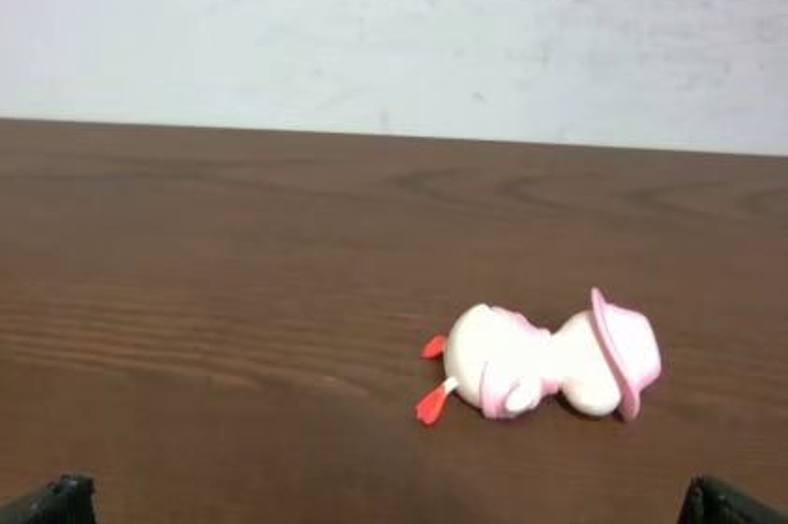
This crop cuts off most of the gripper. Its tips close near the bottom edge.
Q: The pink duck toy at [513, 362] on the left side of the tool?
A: No.
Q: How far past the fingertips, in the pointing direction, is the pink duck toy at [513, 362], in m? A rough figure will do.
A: About 0.18 m, forward only.
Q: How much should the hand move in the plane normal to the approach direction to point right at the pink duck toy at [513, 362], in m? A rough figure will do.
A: The gripper should go 0.07 m to the right and 0.09 m down.
